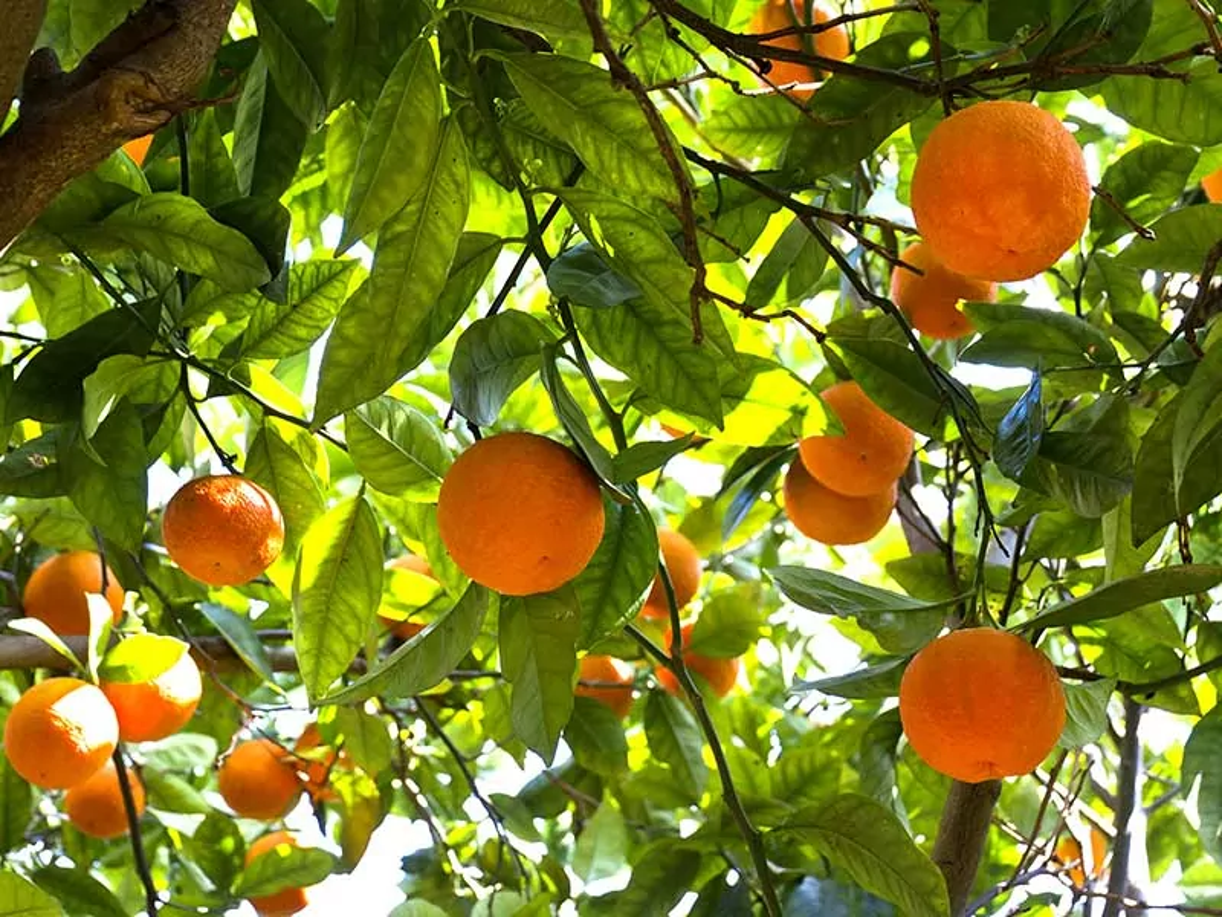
I'm trying to tell which is farther from the camera, the spot at pixel x=130, y=523 or the ripe orange at x=1001, y=191.
A) the spot at pixel x=130, y=523
B) the ripe orange at x=1001, y=191
Answer: A) the spot at pixel x=130, y=523
The green leaf at x=397, y=288 — depth?
A) 33.2 in
B) 60.2 in
Answer: A) 33.2 in
Pick the farther one: the spot at pixel x=553, y=547 or the spot at pixel x=249, y=502.
A) the spot at pixel x=553, y=547
B) the spot at pixel x=249, y=502
Answer: B) the spot at pixel x=249, y=502
Not the pixel distance, the real one: how far is the ripe orange at x=1001, y=191 from the green leaf at x=397, y=288?
A) 2.3 in
B) 4.7 in
C) 9.5 in
D) 1.2 in
Answer: C) 9.5 in
Give me the range from the camera to the spot at pixel x=1011, y=690.
A) 36.6 in
B) 19.4 in
Answer: A) 36.6 in
